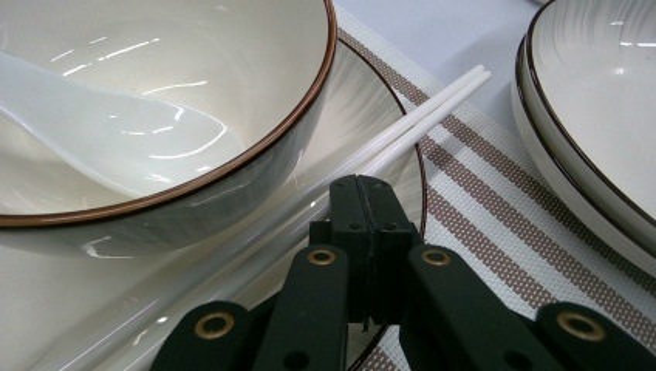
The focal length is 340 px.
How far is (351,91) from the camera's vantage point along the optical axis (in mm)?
150

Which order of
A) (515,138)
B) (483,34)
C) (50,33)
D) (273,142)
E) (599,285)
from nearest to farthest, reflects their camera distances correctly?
(273,142)
(50,33)
(599,285)
(515,138)
(483,34)

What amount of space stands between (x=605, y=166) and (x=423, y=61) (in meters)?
0.108

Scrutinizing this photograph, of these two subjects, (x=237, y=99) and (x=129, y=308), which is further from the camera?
(x=237, y=99)

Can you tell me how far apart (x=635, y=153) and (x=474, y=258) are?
0.106 meters

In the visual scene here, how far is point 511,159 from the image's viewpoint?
0.552 ft

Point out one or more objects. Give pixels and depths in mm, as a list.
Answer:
- small plate (390, 108): 137 mm
- white spoon (116, 132): 104 mm

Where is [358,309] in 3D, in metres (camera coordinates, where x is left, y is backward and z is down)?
(-0.007, -0.077, 0.029)

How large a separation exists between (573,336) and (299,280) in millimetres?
45

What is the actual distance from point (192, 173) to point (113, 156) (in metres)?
0.023

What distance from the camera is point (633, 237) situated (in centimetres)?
11.5

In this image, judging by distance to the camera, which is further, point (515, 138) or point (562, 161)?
point (515, 138)

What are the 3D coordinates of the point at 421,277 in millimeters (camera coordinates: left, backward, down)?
(-18, -63, 17)

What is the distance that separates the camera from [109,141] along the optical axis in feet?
0.333

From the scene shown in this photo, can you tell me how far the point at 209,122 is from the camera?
12.6cm

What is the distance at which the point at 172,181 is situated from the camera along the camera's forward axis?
0.350 ft

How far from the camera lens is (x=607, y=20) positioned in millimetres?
192

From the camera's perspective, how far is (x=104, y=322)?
112 mm
